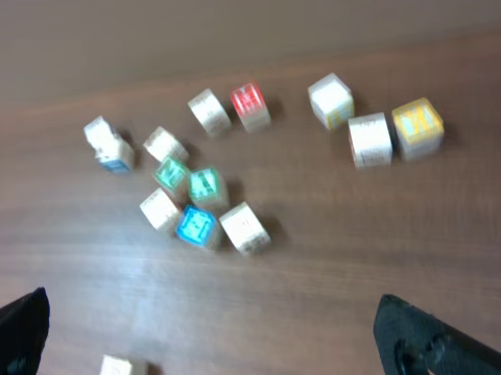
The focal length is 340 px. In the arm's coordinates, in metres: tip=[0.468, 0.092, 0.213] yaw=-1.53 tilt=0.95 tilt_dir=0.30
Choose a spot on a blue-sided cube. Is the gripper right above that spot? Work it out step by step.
Blue-sided cube: pixel (197, 224)
Spot straight below the gripper: (301, 342)
Offset right in the image ~ -0.082 m
Offset up in the image ~ 0.102 m
Image right, in the arm's axes = (cos(yaw), sin(yaw)) = (cos(-1.53), sin(-1.53)) = (0.041, -0.999)
Image up, in the arm's axes = (-sin(yaw), cos(yaw)) = (0.999, 0.041)
Move = offset right * image right + offset up * image up = -0.082 * (0.041, -0.999) + 0.102 * (0.999, 0.041) = (0.099, 0.086) m
New position = tip + move = (0.468, 0.092) + (0.099, 0.086) = (0.567, 0.178) m
Distance to move = sqrt(0.099**2 + 0.086**2) = 0.131 m
Lined up (within 0.02 m)? 0.131 >= 0.02, so no
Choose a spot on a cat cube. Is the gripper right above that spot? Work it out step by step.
Cat cube: pixel (368, 130)
Spot straight below the gripper: (301, 342)
Offset right in the image ~ 0.081 m
Offset up in the image ~ 0.169 m
Image right, in the arm's axes = (cos(yaw), sin(yaw)) = (cos(-1.53), sin(-1.53)) = (0.041, -0.999)
Image up, in the arm's axes = (-sin(yaw), cos(yaw)) = (0.999, 0.041)
Move = offset right * image right + offset up * image up = 0.081 * (0.041, -0.999) + 0.169 * (0.999, 0.041) = (0.172, -0.074) m
New position = tip + move = (0.468, 0.092) + (0.172, -0.074) = (0.640, 0.018) m
Distance to move = sqrt(0.172**2 + (-0.074)**2) = 0.187 m
Lined up (within 0.02 m)? 0.187 >= 0.02, so no
